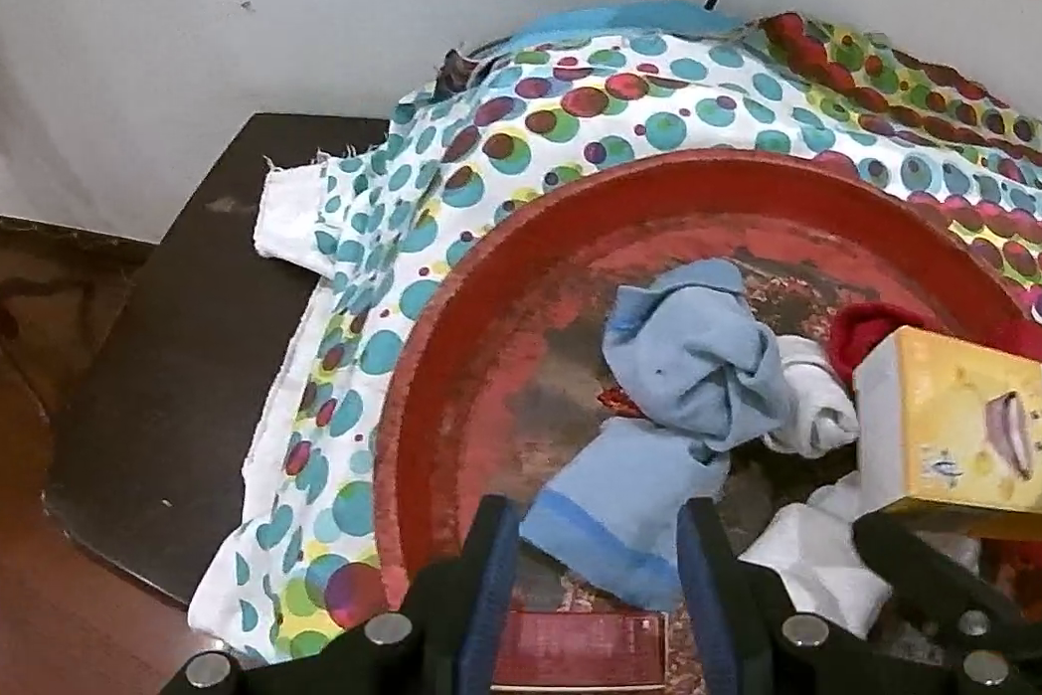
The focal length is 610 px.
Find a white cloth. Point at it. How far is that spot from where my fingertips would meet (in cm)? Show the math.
Where the fingertips would meet: pixel (593, 508), depth ≈ 13.1 cm
White cloth: pixel (823, 424), depth ≈ 21.5 cm
Forward = object depth - fingertip depth = 21.5 - 13.1 = 8.4 cm
Right of the fingertips ≈ 8.6 cm
Down from the fingertips ≈ -0.7 cm
Distance = sqrt(forward^2 + right^2 + down^2) = sqrt(8.4^2 + 8.6^2 + (-0.7)^2) = 12.0 cm
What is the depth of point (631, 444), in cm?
22.1
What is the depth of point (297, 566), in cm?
23.0
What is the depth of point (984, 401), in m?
0.15
